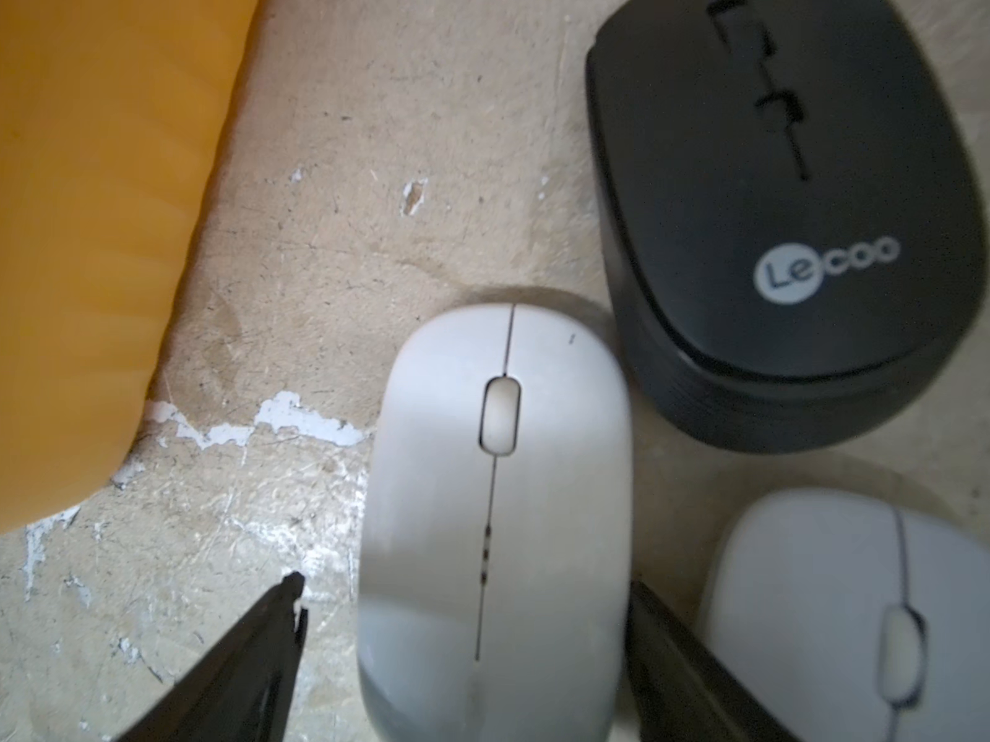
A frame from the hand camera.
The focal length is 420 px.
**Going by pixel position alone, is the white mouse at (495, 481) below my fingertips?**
No.

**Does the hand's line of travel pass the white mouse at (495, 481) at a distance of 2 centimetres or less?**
No.

